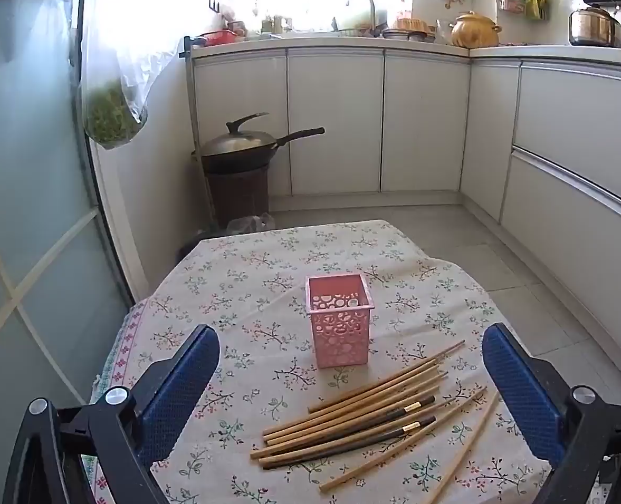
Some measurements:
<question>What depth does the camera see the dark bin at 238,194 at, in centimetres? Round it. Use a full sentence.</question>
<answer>In camera coordinates, the dark bin at 238,194 has a depth of 115 centimeters.</answer>
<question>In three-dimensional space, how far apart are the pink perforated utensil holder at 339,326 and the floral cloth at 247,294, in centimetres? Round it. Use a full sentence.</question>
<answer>Measured in 3D, the distance from the pink perforated utensil holder at 339,326 to the floral cloth at 247,294 is 22 centimeters.</answer>
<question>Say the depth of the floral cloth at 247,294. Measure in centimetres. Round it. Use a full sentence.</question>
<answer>The floral cloth at 247,294 appears at a camera distance of 55 centimeters.</answer>
